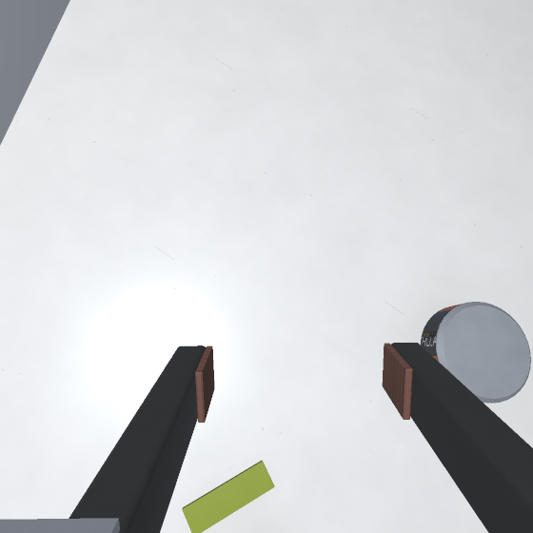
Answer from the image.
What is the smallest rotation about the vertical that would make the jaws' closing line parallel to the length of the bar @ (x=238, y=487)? 27°
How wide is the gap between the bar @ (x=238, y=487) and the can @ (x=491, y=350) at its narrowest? 6.5 in
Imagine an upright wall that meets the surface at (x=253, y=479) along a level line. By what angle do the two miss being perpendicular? 0°
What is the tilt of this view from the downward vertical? 15°
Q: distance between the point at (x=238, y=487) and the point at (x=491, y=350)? 9.4 in
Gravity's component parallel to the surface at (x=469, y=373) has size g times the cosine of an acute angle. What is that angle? 90°
